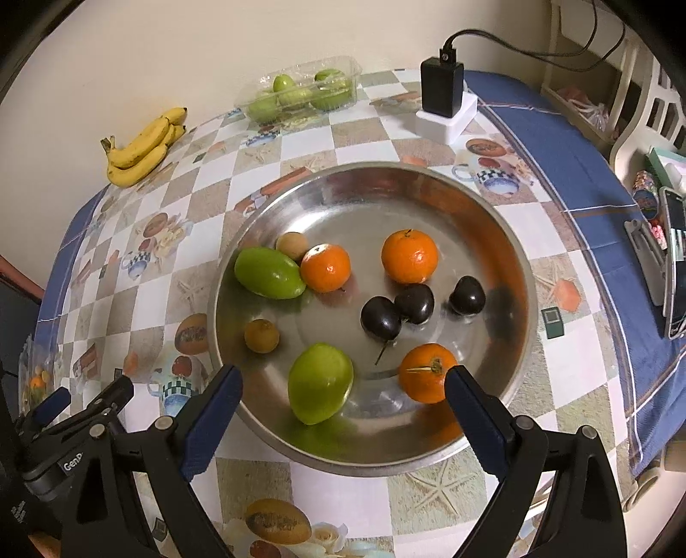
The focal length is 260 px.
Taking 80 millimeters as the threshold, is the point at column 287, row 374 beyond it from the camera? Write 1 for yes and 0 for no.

1

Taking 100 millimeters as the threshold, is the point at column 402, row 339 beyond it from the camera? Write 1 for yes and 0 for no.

1

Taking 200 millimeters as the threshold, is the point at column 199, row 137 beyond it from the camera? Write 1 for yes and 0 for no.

1

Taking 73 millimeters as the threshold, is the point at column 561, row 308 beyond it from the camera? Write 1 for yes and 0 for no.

1

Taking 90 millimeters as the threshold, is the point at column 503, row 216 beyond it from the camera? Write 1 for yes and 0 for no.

1

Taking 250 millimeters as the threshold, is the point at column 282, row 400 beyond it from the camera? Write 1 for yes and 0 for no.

0

